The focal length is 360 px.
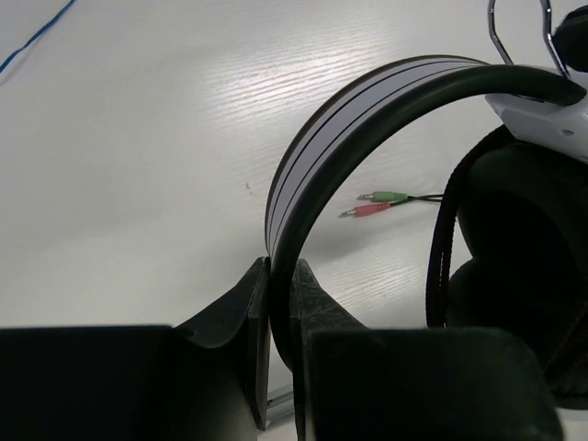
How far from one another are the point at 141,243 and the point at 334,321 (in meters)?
0.267

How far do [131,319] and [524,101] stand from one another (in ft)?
1.036

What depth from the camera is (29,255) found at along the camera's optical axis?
291mm

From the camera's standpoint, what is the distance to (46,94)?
28.6 centimetres

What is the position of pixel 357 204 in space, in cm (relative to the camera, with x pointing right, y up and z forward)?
(5.8, 2.0, 34.4)

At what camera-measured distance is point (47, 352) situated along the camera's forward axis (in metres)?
0.033

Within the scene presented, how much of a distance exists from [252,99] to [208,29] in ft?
0.226

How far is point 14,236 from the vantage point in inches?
11.35

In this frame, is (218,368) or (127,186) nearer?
(218,368)

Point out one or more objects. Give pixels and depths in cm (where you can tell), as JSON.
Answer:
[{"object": "headphones", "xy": [367, 101], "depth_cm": 11.8}, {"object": "band", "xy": [349, 119]}]

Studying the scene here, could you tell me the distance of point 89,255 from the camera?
30.0 centimetres

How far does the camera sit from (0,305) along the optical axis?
0.950 ft

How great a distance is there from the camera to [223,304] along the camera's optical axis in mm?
95

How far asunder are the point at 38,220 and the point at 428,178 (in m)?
0.351

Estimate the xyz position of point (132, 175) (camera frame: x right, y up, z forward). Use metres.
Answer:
(-0.139, 0.042, 0.303)

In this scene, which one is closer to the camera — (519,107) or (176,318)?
(519,107)

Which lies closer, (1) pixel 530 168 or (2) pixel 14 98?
(1) pixel 530 168

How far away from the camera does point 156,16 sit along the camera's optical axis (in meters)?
0.299
